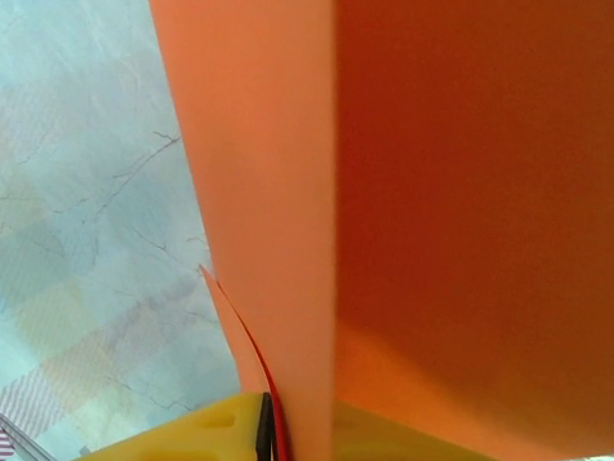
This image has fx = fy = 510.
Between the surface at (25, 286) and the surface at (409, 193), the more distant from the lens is the surface at (25, 286).
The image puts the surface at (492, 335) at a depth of 88 millimeters.
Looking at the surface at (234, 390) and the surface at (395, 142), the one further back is the surface at (234, 390).
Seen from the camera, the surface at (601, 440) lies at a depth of 87 millimeters.
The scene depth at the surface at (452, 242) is 84 millimeters.
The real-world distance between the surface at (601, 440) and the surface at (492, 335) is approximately 25 millimeters.
